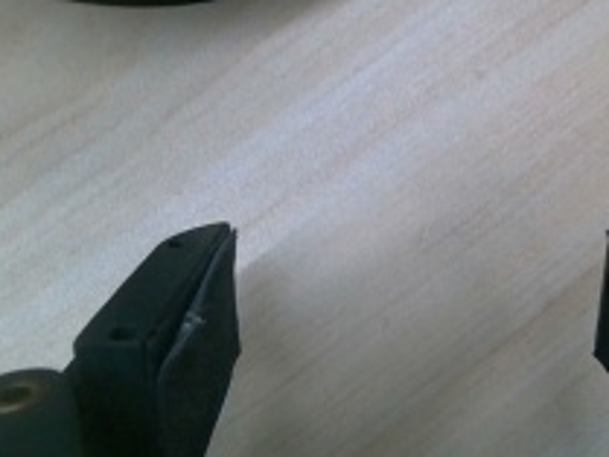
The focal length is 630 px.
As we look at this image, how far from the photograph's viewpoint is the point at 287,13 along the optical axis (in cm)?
12.9

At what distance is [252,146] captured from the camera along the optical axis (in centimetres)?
12.5

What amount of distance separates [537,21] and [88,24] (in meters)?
0.091

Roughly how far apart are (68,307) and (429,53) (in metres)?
0.085

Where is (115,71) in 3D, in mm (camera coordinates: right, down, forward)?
(-37, -31, 128)

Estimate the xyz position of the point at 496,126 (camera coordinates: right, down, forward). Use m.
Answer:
(0.039, -0.021, 0.124)

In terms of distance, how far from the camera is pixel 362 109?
0.412 feet

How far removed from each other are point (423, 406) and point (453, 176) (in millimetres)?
45

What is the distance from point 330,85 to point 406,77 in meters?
0.015

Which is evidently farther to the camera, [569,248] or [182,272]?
[569,248]

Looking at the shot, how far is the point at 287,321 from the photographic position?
11.9 cm

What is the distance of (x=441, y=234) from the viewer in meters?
0.121

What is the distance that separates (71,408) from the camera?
65 millimetres

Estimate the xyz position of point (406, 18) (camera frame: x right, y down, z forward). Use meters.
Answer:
(0.021, -0.043, 0.128)

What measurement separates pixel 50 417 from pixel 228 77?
80 mm

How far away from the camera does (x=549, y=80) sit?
0.126 m

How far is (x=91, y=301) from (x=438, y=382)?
66 mm

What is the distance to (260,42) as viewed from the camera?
0.420 ft

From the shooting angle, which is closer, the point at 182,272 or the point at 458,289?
the point at 182,272

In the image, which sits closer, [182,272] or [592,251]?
[182,272]

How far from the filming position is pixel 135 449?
0.227 feet
